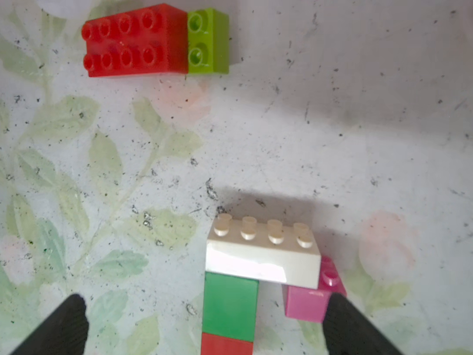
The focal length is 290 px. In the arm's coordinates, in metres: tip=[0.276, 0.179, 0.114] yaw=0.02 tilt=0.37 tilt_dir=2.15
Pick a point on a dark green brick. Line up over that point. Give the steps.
Dark green brick: at (229, 305)
Where the gripper would land: (237, 196)
Error right in the image ≈ 0.000 m
Error up in the image ≈ -0.053 m
Image right, in the arm's axes = (cos(yaw), sin(yaw)) = (cos(0.02), sin(0.02)) = (1.000, 0.020)
Image up, in the arm's axes = (-sin(yaw), cos(yaw)) = (-0.020, 1.000)
Move = error right · image right + error up · image up = 0.000 · (1.000, 0.020) + (-0.053) · (-0.020, 1.000) = (0.001, -0.053) m
Goal = tip + move = (0.276, 0.179) + (0.001, -0.053) = (0.277, 0.126) m
Distance to move = √(0.001² + (-0.053)²) = 0.053 m
Lined up before moving (within 0.02 m)? 0.053 ≥ 0.02, so no
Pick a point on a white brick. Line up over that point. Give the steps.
White brick: at (262, 255)
Where the gripper would land: (237, 196)
Error right in the image ≈ 0.018 m
Error up in the image ≈ -0.020 m
Image right, in the arm's axes = (cos(yaw), sin(yaw)) = (cos(0.02), sin(0.02)) = (1.000, 0.020)
Image up, in the arm's axes = (-sin(yaw), cos(yaw)) = (-0.020, 1.000)
Move = error right · image right + error up · image up = 0.018 · (1.000, 0.020) + (-0.020) · (-0.020, 1.000) = (0.018, -0.020) m
Goal = tip + move = (0.276, 0.179) + (0.018, -0.020) = (0.294, 0.159) m
Distance to move = √(0.018² + (-0.020)²) = 0.027 m
Lined up before moving (within 0.02 m)? 0.027 ≥ 0.02, so no
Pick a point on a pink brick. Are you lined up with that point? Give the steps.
Pink brick: at (305, 301)
Where the gripper would land: (237, 196)
Error right in the image ≈ 0.042 m
Error up in the image ≈ -0.044 m
Image right, in the arm's axes = (cos(yaw), sin(yaw)) = (cos(0.02), sin(0.02)) = (1.000, 0.020)
Image up, in the arm's axes = (-sin(yaw), cos(yaw)) = (-0.020, 1.000)
Move = error right · image right + error up · image up = 0.042 · (1.000, 0.020) + (-0.044) · (-0.020, 1.000) = (0.043, -0.043) m
Goal = tip + move = (0.276, 0.179) + (0.043, -0.043) = (0.319, 0.136) m
Distance to move = √(0.043² + (-0.043)²) = 0.061 m
Lined up (within 0.02 m)? 0.061 ≥ 0.02, so no
